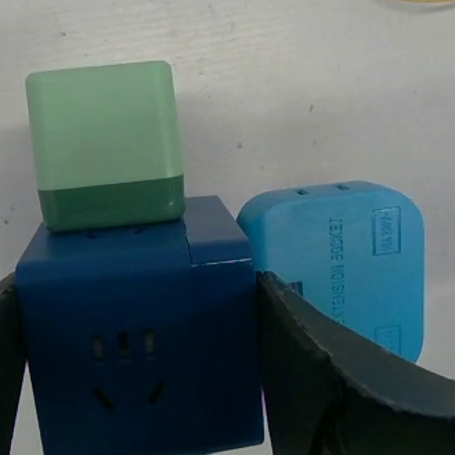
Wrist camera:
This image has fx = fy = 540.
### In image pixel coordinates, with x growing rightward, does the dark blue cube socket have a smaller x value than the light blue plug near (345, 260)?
Yes

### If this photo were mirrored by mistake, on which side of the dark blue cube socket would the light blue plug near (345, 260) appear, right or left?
Left

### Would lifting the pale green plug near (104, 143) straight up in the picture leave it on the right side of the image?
No

